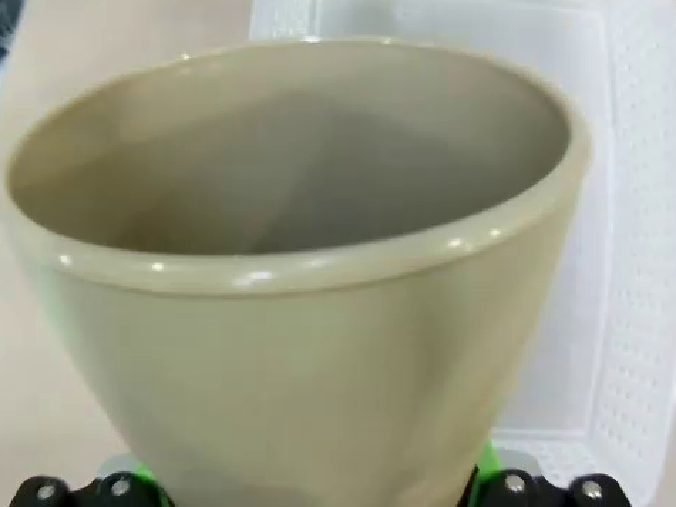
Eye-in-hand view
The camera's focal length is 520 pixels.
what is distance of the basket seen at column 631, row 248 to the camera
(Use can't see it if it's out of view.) 265 mm
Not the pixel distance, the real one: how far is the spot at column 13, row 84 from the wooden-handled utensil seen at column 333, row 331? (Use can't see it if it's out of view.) can't see it
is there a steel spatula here No
